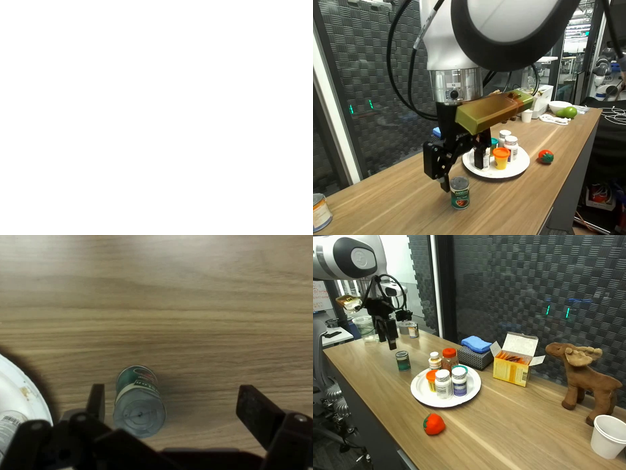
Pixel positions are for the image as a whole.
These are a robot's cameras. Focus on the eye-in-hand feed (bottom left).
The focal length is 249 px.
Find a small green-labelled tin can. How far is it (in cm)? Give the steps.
Pixel: (141, 404)
Edge pixels: (115, 399), (163, 404)
Span in the image = √((163 - 115)² + (404 - 399)²) = 48 px
Actual span ≈ 4.0 cm
Depth = focal length × actual span / span in the image = 249 × 4.0 / 48 = 20.8 cm
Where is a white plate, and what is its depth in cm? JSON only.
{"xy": [0, 371], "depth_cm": 25.8}
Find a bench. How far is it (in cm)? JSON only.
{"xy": [178, 303], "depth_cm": 24.4}
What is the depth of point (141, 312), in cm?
24.7
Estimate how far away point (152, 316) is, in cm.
24.8
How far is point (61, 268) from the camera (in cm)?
23.5
